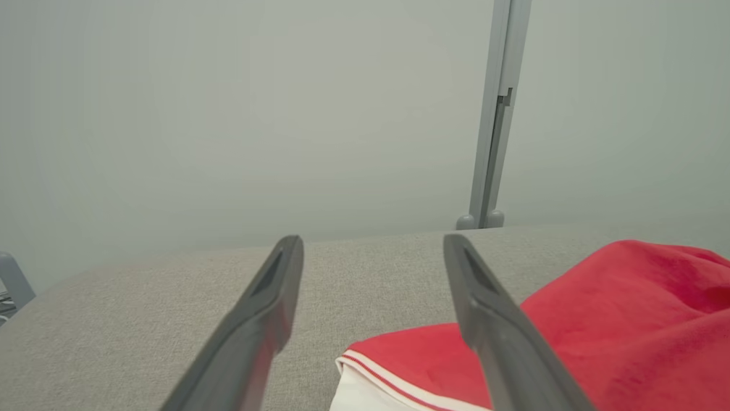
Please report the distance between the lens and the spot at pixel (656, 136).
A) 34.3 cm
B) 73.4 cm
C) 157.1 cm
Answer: B)
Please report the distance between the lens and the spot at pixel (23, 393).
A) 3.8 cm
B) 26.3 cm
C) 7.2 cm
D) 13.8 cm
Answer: B)
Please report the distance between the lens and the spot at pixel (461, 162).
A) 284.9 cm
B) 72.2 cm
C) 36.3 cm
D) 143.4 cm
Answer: B)
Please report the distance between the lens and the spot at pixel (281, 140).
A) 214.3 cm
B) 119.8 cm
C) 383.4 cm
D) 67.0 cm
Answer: D)
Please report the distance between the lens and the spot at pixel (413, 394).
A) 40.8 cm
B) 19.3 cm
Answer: B)
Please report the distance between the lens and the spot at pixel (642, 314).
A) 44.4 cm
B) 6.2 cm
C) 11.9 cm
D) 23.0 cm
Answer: D)
